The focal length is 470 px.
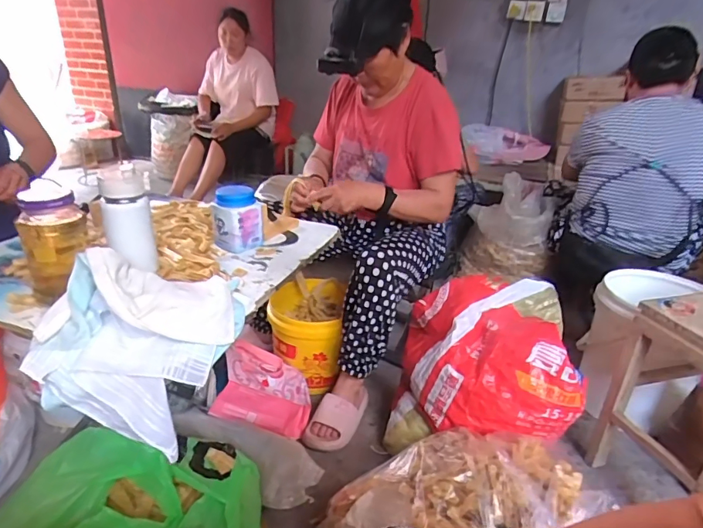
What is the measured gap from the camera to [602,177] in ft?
4.232

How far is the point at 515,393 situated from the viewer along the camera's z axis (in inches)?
37.71

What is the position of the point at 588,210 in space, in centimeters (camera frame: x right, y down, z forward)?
(66.8, -15.0, 134.3)

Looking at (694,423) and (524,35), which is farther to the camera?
(524,35)

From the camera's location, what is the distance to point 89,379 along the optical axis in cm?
61.1

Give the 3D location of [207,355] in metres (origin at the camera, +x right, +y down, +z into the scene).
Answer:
(-0.204, 0.129, 0.656)

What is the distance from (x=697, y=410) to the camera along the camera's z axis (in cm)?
104.8

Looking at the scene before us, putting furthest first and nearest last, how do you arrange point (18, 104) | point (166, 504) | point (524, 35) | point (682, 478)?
point (524, 35), point (18, 104), point (682, 478), point (166, 504)

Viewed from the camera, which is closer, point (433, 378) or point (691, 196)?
point (433, 378)

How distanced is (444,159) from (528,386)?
666 mm

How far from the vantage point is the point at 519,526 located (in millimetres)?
781

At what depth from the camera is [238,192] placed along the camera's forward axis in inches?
37.09

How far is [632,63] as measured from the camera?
4.168 feet

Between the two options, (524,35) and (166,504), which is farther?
(524,35)

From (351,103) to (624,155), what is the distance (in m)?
0.730

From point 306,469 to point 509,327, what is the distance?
1.765ft

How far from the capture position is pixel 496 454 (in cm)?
87.1

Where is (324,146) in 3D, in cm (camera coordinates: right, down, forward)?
(-8.1, -35.3, 141.9)

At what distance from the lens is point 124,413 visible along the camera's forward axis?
2.025 ft

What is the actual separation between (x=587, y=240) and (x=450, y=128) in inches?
21.77

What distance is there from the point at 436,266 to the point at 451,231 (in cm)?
45.5

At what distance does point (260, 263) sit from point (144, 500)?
1.543 feet

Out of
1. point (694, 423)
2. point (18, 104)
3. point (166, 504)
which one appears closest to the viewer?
point (166, 504)
